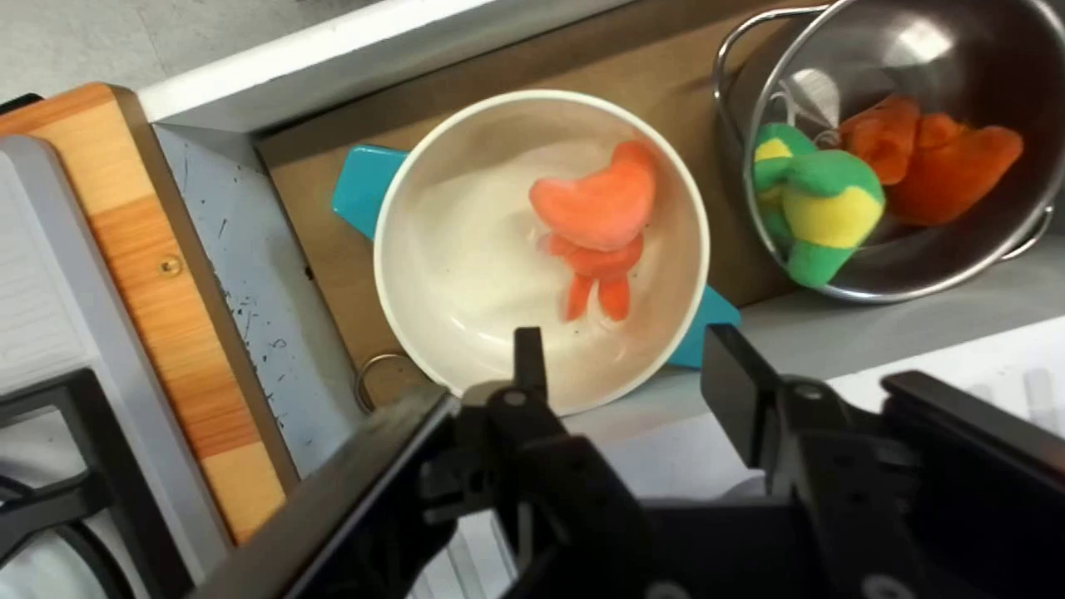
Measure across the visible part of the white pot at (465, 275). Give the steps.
Real span ≈ 11.9 cm
Opposite edges: (378, 216), (705, 281)
Apparent span = √((705 − 378)² + (281 − 216)²) = 333 px
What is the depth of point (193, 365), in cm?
20.8
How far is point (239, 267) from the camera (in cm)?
23.2
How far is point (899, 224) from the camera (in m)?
0.262
